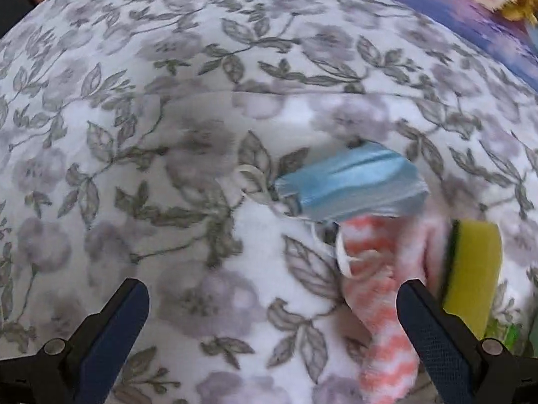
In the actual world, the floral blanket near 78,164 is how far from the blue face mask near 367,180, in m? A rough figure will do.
Approximately 0.25 m.
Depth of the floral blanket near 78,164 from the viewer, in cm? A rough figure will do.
That's 24 cm.
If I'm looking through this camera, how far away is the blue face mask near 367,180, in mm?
The camera is 202 mm from the blue face mask near 367,180.
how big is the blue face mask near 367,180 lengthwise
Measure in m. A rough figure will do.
About 0.10 m.
